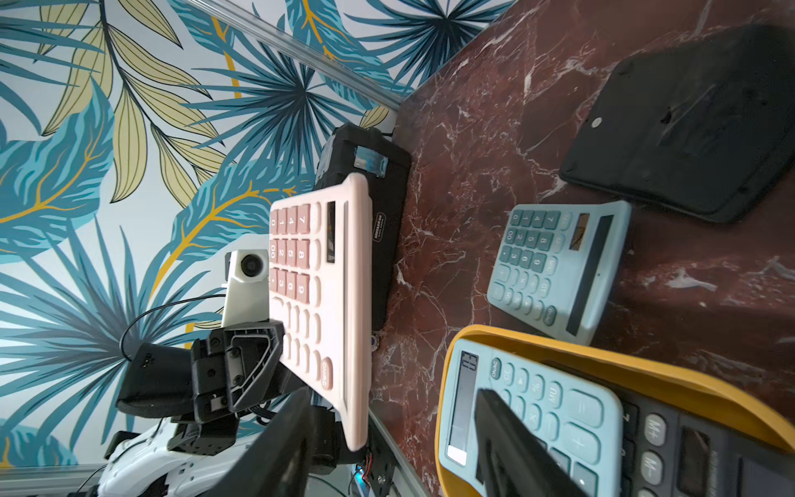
Judging by the wrist camera, the tool tip reaches alignment with the light blue calculator located at x=569, y=411 by moving down.
The light blue calculator located at x=569, y=411 lies ahead of the gripper tips, along the gripper axis, by 0.069 meters.
The off-center distance of the light blue calculator located at x=569, y=411 from the gripper centerline is 0.129 meters to the right.
